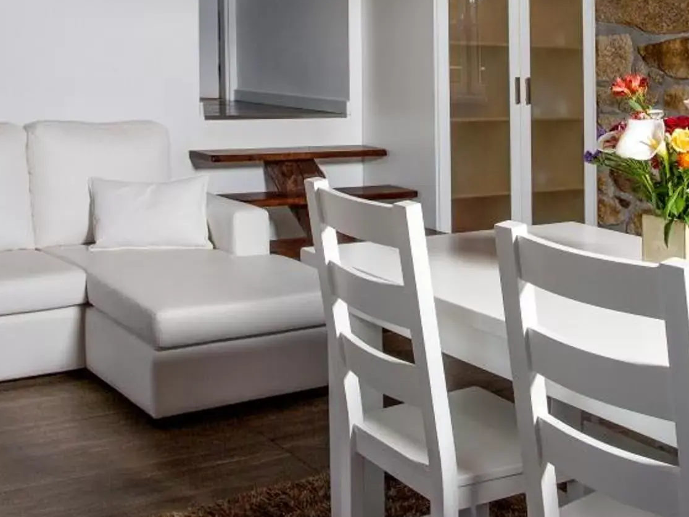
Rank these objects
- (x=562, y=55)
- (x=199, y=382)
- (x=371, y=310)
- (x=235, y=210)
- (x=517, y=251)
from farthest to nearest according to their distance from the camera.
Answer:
(x=562, y=55), (x=235, y=210), (x=199, y=382), (x=371, y=310), (x=517, y=251)

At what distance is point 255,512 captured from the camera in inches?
115

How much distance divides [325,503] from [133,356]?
3.25ft

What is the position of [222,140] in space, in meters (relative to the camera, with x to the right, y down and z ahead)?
(-0.51, -0.51, 5.13)

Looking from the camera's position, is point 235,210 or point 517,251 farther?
point 235,210

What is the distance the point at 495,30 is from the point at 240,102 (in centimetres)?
154

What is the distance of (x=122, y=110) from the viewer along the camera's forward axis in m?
4.91

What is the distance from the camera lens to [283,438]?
138 inches

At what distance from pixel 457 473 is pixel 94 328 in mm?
2178

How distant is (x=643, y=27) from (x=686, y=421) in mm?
3948

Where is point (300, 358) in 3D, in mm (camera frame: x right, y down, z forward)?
(-134, 307, 3807)

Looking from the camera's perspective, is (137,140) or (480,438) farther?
(137,140)

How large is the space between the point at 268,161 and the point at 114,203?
806 millimetres

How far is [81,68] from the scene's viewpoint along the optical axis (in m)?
4.80

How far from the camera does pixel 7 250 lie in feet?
14.5

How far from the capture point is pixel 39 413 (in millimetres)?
3751

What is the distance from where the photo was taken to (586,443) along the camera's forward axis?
1747 mm

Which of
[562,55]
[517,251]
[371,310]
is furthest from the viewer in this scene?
[562,55]

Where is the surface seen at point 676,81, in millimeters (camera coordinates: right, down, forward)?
(1436, -763, 5050)

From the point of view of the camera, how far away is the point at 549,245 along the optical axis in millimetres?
1679

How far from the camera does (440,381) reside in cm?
205

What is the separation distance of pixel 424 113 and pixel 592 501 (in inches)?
129

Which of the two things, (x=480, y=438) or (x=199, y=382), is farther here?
(x=199, y=382)
